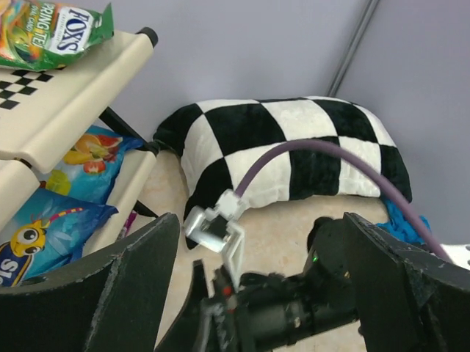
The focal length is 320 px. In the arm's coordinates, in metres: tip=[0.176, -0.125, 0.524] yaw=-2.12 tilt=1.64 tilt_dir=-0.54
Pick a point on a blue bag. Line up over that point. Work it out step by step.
Blue bag: at (80, 179)
Spot straight below the gripper: (225, 309)
Offset right in the picture ≈ -0.200 m
Offset up in the picture ≈ 0.216 m
Picture right, in the arm's axes = (cos(yaw), sin(yaw)) = (cos(-2.12), sin(-2.12)) = (-0.522, -0.853)
Picture up, in the arm's axes = (-sin(yaw), cos(yaw)) = (0.853, -0.522)
Move = offset right · picture right + offset up · picture up = -0.200 · (-0.522, -0.853) + 0.216 · (0.853, -0.522) = (0.289, 0.058) m
Target = tip + move = (0.176, -0.125) + (0.289, 0.058) = (0.465, -0.067) m
Distance to move = √(0.289² + 0.058²) = 0.295 m
Lined up before the move (within 0.02 m)? 0.295 ≥ 0.02, so no
